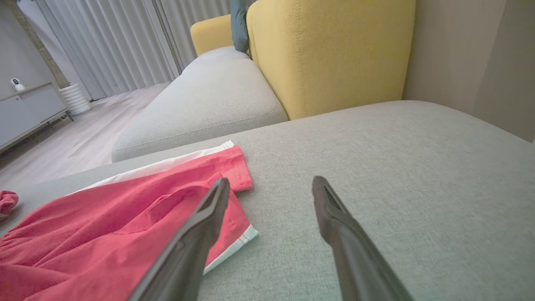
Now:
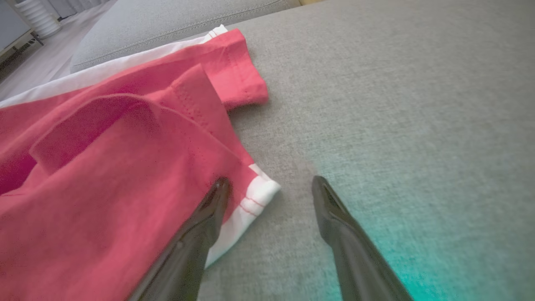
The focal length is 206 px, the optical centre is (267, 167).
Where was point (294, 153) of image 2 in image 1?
[263, 215]
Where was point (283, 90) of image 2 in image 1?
[261, 182]
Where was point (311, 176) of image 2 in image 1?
[269, 226]
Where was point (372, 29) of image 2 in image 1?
[313, 147]
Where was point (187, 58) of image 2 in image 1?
[211, 164]
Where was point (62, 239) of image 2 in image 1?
[156, 250]
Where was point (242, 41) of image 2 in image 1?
[241, 154]
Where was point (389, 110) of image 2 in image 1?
[311, 194]
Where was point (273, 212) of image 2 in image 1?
[250, 243]
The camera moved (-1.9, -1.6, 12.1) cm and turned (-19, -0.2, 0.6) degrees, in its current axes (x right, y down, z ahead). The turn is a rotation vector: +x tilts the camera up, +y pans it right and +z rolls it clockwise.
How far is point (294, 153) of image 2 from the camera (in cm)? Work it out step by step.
Match in image 1: (263, 215)
Lens distortion: small
With the camera's turn undone = (263, 215) rotated by (19, 0.2, -0.6) degrees = (264, 146)
Parallax in x = 264 - 294 = -30 px
Pixels from centre = 264 - 267 = -3 px
Depth = (focal length × move right - pixels from centre × move ahead) / parallax = (206 × (-1.9) - (-3) × 12.1) / (-30) = (-391.4 - (-36.3)) / (-30) = -355.1 / (-30) = 11.8 cm
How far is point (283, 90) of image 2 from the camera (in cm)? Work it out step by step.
Match in image 1: (261, 182)
Lens distortion: small
With the camera's turn undone = (261, 182) rotated by (19, 0.2, -0.6) degrees = (261, 113)
Parallax in y = 113 - 90 = 23 px
Pixels from centre = 113 - 167 = -54 px
Depth = (focal length × move down - pixels from centre × move ahead) / parallax = (206 × (-1.6) - (-54) × 12.1) / 23 = (-329.6 - (-653.4)) / 23 = 323.8 / 23 = 14.1 cm
